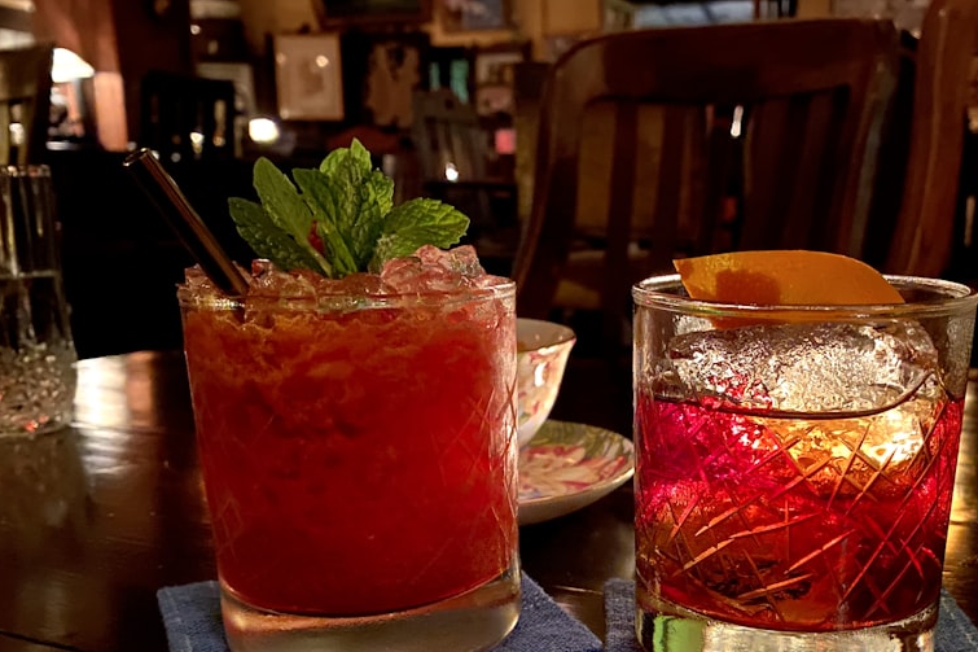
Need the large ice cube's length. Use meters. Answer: Roughly 0.062 m.
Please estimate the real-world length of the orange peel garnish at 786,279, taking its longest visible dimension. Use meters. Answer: Roughly 0.056 m.
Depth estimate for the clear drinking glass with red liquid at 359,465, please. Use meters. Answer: Roughly 0.371 m.
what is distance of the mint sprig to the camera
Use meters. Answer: Roughly 0.380 m.
